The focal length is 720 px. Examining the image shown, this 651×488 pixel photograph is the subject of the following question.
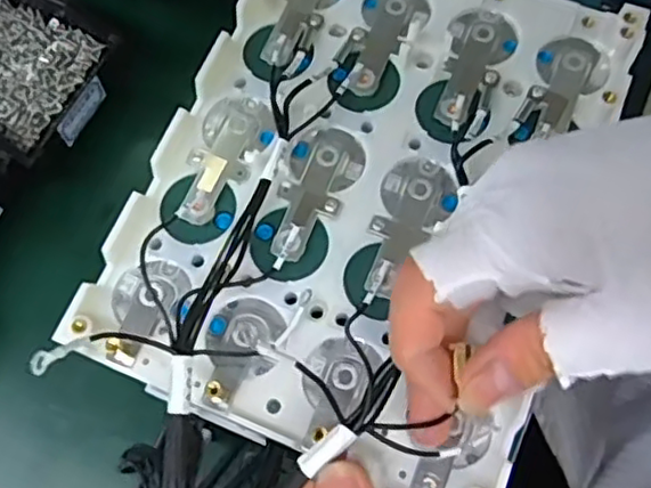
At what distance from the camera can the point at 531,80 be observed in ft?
1.049

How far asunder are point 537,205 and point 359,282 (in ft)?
0.349

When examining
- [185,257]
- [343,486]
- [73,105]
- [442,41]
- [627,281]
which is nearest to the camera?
[627,281]

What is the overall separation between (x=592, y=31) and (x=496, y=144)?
3.28 inches

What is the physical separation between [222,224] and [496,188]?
131 mm

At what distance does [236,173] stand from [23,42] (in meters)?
0.238

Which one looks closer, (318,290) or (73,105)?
(318,290)

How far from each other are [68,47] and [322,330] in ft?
0.926

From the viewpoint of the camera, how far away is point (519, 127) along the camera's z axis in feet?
1.003

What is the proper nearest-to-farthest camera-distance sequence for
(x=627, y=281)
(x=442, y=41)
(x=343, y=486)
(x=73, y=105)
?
1. (x=627, y=281)
2. (x=343, y=486)
3. (x=442, y=41)
4. (x=73, y=105)

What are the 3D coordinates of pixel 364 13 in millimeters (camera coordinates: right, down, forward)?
(18, -108, 334)

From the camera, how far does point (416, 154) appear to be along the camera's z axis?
1.020 feet

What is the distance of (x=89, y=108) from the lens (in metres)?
0.449

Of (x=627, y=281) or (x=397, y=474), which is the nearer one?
(x=627, y=281)

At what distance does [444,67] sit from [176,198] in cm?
13.3

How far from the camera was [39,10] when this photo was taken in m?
0.458

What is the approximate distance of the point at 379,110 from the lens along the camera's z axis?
31.7 centimetres

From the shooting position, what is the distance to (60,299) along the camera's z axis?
1.490 feet

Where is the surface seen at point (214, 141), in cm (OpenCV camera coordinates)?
(-4.9, -4.5, 31.3)

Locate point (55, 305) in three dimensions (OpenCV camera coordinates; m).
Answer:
(-0.172, 0.039, 0.454)

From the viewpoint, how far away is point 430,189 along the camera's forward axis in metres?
0.301

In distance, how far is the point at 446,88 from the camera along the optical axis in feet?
1.049

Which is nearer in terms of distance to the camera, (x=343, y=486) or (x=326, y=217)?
(x=343, y=486)
